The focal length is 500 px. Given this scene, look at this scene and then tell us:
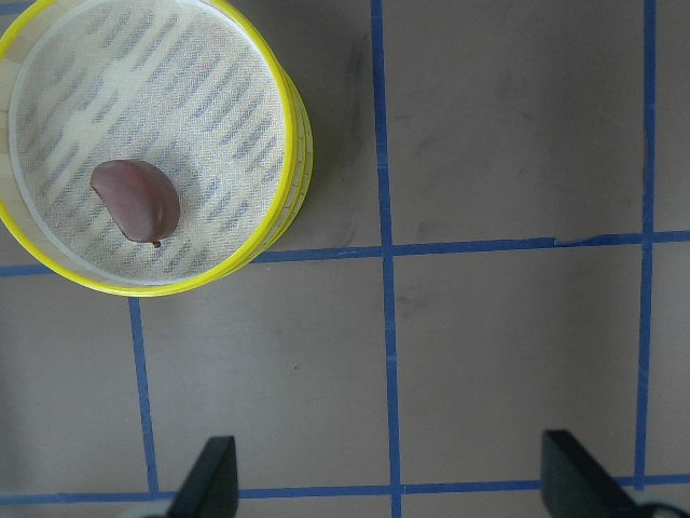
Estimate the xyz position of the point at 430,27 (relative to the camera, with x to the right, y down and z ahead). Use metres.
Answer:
(0.069, -0.199, 0.434)

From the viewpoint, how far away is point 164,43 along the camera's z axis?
36.0cm

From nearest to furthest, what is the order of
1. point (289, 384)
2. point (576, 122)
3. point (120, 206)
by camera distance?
point (120, 206), point (576, 122), point (289, 384)

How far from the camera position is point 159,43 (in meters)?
0.360

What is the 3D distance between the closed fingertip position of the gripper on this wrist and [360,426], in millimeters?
344

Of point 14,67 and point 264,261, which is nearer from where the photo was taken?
point 14,67

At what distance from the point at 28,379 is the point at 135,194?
0.909 ft

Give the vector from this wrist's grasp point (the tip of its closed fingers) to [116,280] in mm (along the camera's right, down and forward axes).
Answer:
(-186, -42, 212)

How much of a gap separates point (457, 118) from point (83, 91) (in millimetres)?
302

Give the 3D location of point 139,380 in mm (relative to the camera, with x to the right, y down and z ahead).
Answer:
(-207, 122, 487)

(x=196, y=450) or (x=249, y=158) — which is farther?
(x=196, y=450)

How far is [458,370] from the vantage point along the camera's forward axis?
47.5 centimetres

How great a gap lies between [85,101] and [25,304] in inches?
9.05

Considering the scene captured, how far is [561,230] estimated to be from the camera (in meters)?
0.454

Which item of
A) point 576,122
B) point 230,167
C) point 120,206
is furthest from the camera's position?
point 576,122

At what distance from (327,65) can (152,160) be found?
0.174 m

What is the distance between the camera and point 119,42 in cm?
36.1

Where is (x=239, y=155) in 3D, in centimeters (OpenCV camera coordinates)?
(-8.3, -7.4, 36.9)

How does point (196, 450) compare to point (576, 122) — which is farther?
point (196, 450)

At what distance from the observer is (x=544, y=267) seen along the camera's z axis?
460mm

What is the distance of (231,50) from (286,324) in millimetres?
244

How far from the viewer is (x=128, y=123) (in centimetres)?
37.0

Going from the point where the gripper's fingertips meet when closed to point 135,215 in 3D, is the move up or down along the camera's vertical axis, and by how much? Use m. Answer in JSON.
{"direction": "up", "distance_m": 0.088}

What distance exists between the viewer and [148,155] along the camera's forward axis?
37.3cm

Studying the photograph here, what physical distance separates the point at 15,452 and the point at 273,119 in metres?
0.436

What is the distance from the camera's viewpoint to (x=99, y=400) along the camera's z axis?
1.613 ft

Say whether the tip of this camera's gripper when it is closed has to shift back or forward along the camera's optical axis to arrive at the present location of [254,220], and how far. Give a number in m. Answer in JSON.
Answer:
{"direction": "forward", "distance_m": 0.214}
